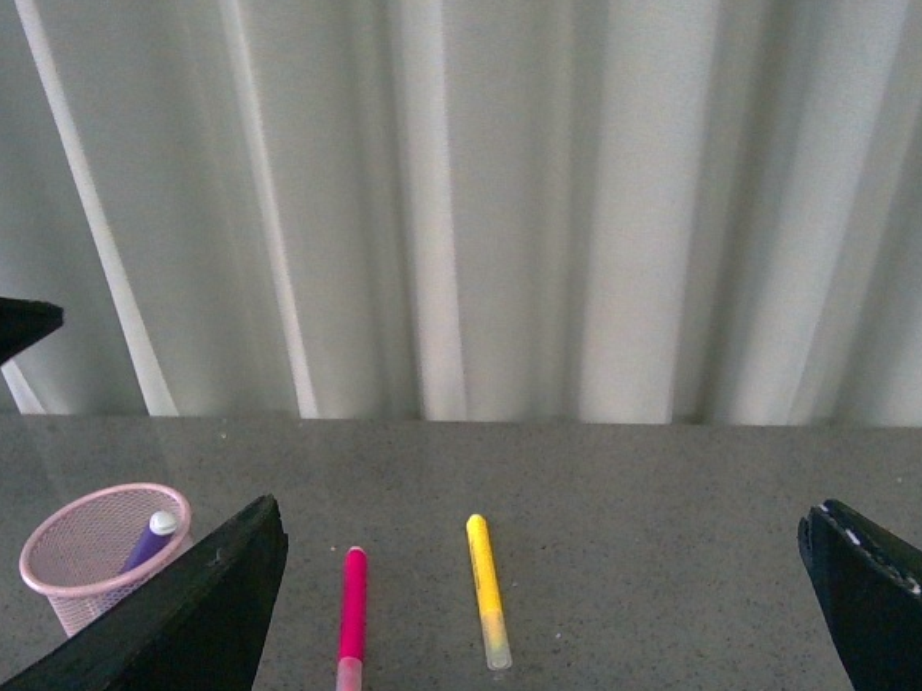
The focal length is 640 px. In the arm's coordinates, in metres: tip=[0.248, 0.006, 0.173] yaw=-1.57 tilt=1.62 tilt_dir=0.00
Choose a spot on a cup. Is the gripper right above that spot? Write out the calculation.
Cup: pixel (101, 546)
Where the gripper would land: below the picture
Gap right in the picture ≈ -0.252 m
Gap up in the picture ≈ 0.222 m
Picture right, in the arm's axes = (cos(yaw), sin(yaw)) = (cos(-1.57), sin(-1.57)) = (0.001, -1.000)
Picture up, in the arm's axes = (-sin(yaw), cos(yaw)) = (1.000, 0.001)
Move = gap right × picture right + gap up × picture up = -0.252 × (0.001, -1.000) + 0.222 × (1.000, 0.001) = (0.222, 0.252) m
New position = tip + move = (0.248, 0.006) + (0.222, 0.252) = (0.470, 0.258) m
Length of the move = √(0.222² + 0.252²) = 0.336 m
Lined up (within 0.02 m)? 0.336 ≥ 0.02, so no
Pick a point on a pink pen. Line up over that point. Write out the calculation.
Pink pen: pixel (349, 626)
Where the gripper would land: below the picture
Gap right in the picture ≈ -0.103 m
Gap up in the picture ≈ 0.217 m
Picture right, in the arm's axes = (cos(yaw), sin(yaw)) = (cos(-1.57), sin(-1.57)) = (0.001, -1.000)
Picture up, in the arm's axes = (-sin(yaw), cos(yaw)) = (1.000, 0.001)
Move = gap right × picture right + gap up × picture up = -0.103 × (0.001, -1.000) + 0.217 × (1.000, 0.001) = (0.217, 0.103) m
New position = tip + move = (0.248, 0.006) + (0.217, 0.103) = (0.465, 0.109) m
Length of the move = √(0.217² + 0.103²) = 0.240 m
Lined up already (within 0.02 m)? 0.240 ≥ 0.02, so no
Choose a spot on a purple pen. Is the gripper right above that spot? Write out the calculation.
Purple pen: pixel (152, 535)
Where the gripper would land: below the picture
Gap right in the picture ≈ -0.207 m
Gap up in the picture ≈ 0.208 m
Picture right, in the arm's axes = (cos(yaw), sin(yaw)) = (cos(-1.57), sin(-1.57)) = (0.001, -1.000)
Picture up, in the arm's axes = (-sin(yaw), cos(yaw)) = (1.000, 0.001)
Move = gap right × picture right + gap up × picture up = -0.207 × (0.001, -1.000) + 0.208 × (1.000, 0.001) = (0.208, 0.207) m
New position = tip + move = (0.248, 0.006) + (0.208, 0.207) = (0.456, 0.213) m
Length of the move = √(0.208² + 0.207²) = 0.293 m
Lined up (within 0.02 m)? 0.293 ≥ 0.02, so no
